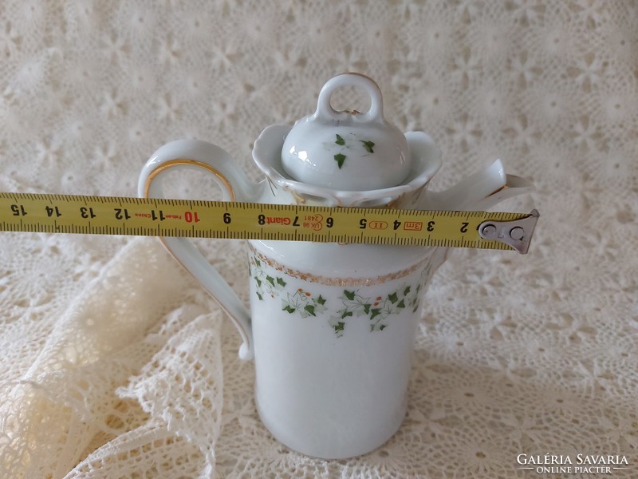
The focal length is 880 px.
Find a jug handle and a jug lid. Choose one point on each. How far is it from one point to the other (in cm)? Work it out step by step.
Jug handle: at (183, 245), depth ≈ 29.5 cm
Jug lid: at (347, 143), depth ≈ 27.0 cm
Offset in the image plane ≈ 6.2 cm
Depth offset = 29.5 − 27.0 = 2.5 cm
Distance = √(offset in the image plane² + depth offset²) = √(6.2² + 2.5²) = 6.7 cm
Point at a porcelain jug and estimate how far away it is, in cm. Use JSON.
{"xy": [330, 287], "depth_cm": 27.6}
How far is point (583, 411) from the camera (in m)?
0.34
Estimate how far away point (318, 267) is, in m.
0.27
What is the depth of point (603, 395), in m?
0.34
